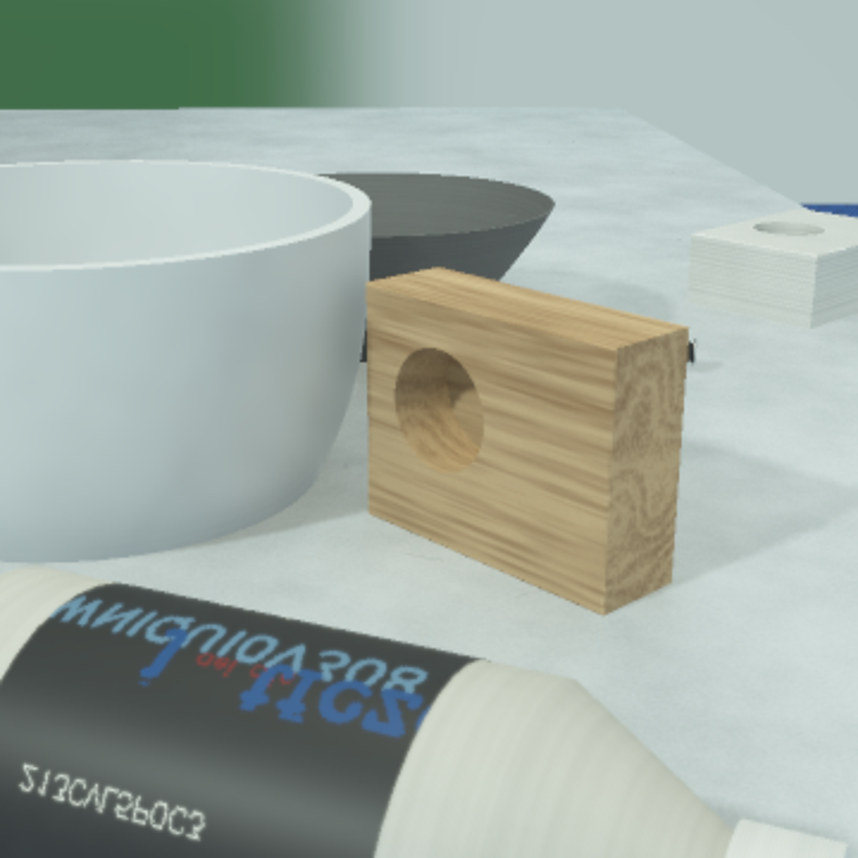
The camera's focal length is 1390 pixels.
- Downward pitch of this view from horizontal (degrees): 19
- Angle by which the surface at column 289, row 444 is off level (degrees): 74
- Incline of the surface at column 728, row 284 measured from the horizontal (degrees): 90
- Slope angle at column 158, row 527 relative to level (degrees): 65
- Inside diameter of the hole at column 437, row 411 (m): 0.03
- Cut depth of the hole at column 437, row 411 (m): 0.02
